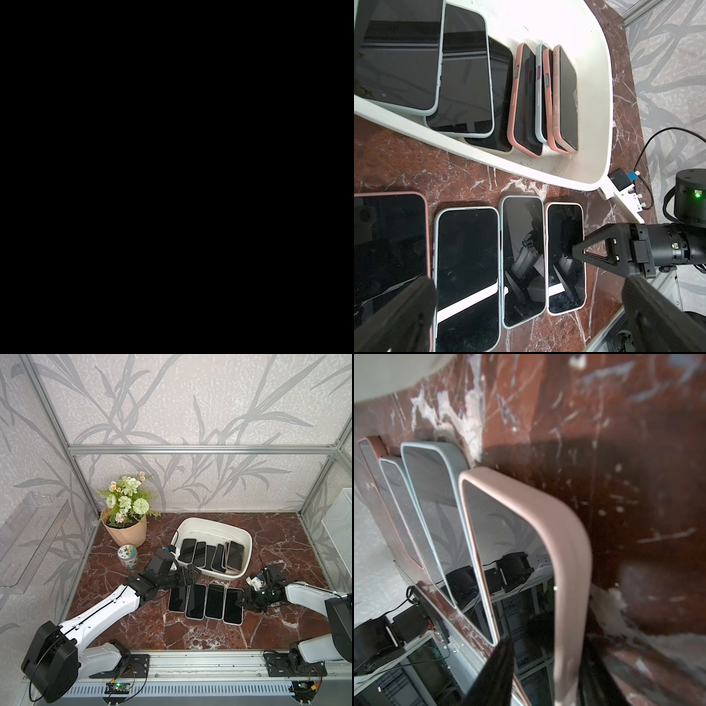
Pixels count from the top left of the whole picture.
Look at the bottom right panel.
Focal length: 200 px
> Estimate depth: the marble tabletop near (694, 506). In millimetres, please.
42
> How far off is the marble tabletop near (694, 506) from the spot at (557, 464) in millimetres?
39
> Between the spot at (633, 585) and the spot at (496, 365), how far is it in millimetres?
82
> depth of the spot at (593, 610)
In millimetres, please.
80
